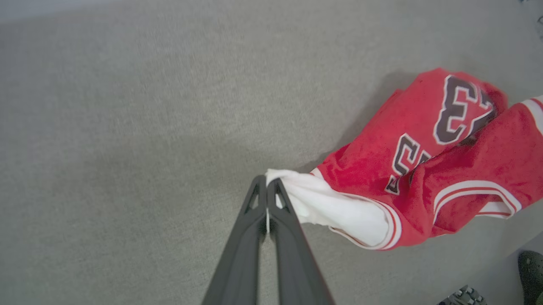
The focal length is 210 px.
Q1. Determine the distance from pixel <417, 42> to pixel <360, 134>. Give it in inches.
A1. About 7.3 inches.

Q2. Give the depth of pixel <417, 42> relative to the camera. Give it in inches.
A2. Depth: 11.4 inches.

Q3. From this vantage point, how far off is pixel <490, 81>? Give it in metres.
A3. Depth: 0.315 metres.

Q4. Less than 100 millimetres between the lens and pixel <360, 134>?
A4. No.

